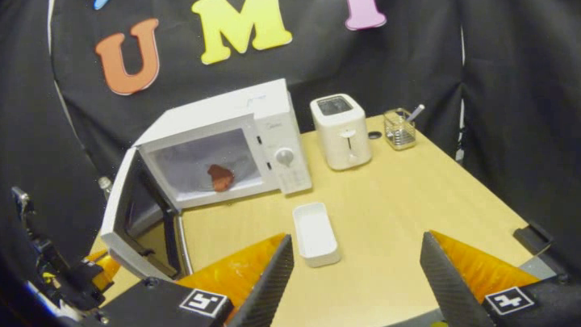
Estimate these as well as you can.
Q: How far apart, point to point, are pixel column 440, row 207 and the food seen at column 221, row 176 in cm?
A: roughly 57.7 cm
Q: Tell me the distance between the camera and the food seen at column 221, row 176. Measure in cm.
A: roughly 72.4 cm
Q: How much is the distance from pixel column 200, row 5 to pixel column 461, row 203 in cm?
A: roughly 112.9 cm
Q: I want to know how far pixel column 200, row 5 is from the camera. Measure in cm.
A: roughly 77.5 cm
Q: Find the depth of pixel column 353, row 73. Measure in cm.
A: roughly 92.6 cm
